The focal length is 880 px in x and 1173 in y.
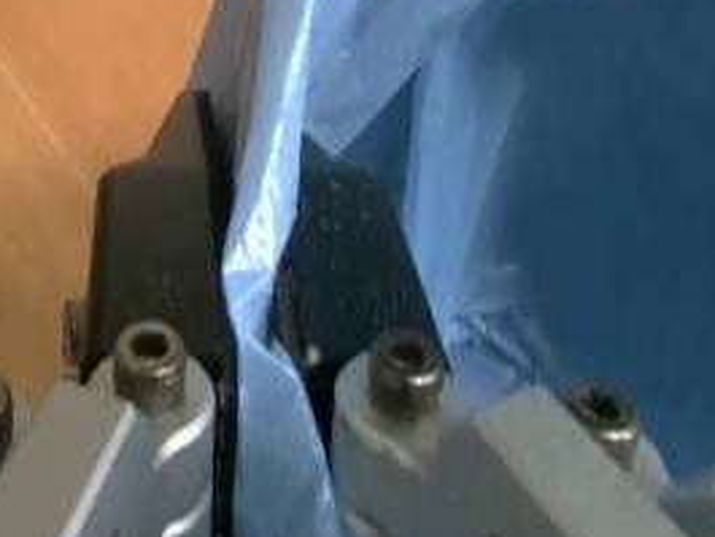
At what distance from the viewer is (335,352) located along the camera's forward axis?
10.1 cm

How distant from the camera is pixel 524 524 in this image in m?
0.08

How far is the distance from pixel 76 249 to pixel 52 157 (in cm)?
5.3

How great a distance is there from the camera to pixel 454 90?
0.811ft

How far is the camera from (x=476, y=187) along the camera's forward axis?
10.58 inches

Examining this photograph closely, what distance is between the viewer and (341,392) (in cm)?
9.7

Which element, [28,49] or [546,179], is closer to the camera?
[546,179]

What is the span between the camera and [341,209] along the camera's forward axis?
0.387ft

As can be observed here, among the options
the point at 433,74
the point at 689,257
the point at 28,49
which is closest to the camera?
the point at 433,74

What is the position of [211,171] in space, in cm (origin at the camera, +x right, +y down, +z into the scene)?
(-2.0, -1.0, 12.0)

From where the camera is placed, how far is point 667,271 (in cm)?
27.7

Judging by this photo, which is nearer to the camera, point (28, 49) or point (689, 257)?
point (689, 257)

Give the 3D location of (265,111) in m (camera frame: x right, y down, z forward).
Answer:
(-0.011, -0.014, 0.102)

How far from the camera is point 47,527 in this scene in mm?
72

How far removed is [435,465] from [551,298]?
201mm

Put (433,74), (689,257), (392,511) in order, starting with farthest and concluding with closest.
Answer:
(689,257) → (433,74) → (392,511)

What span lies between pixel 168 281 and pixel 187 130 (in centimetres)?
3.0

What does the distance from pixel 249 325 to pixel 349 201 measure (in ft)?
0.08

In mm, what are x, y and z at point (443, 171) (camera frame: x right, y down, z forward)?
(24, -21, 260)

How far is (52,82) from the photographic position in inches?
21.71

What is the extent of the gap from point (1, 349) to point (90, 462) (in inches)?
17.54
